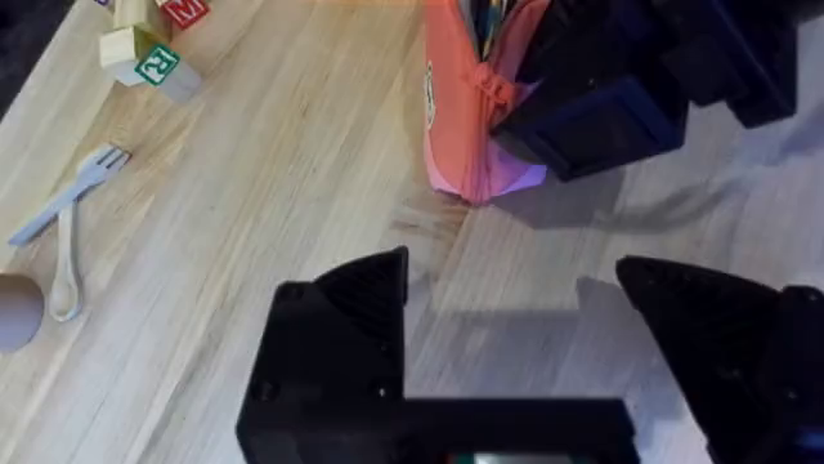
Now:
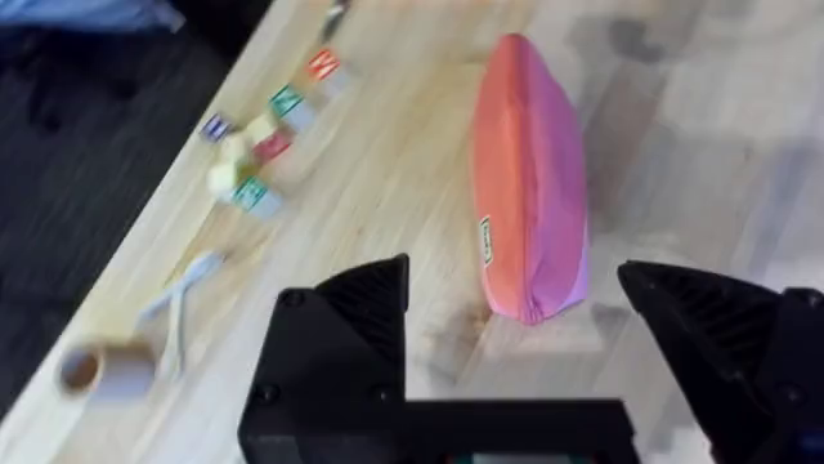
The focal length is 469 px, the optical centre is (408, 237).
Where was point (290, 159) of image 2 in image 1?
[209, 27]
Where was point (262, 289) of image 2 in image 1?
[182, 192]
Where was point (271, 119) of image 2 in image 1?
out of view
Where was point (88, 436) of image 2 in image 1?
out of view
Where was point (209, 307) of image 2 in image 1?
[112, 218]
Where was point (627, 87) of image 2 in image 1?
out of view
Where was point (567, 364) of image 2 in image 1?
[569, 244]
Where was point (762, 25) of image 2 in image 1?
out of view
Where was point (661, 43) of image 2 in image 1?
out of view
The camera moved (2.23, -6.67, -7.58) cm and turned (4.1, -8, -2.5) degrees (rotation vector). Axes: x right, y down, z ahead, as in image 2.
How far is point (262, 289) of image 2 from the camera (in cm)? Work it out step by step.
Match in image 1: (182, 192)
Lens distortion: small
Without the rotation = (182, 192) rotated by (-4.1, 8, 2.5) degrees = (260, 219)
Parallax in y = 219 - 289 = -70 px
Pixels from centre = 219 - 237 = -18 px
Depth = (focal length * move down - pixels from centre * move ahead) / parallax = (469 * (-6.67) - (-18) * (-7.58)) / (-70) = (-3128.23 - 136.44) / (-70) = -3264.67 / (-70) = 46.6 cm
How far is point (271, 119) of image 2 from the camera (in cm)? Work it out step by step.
Match in image 1: out of view, so can't triangulate
Depth ≈ 48.4 cm
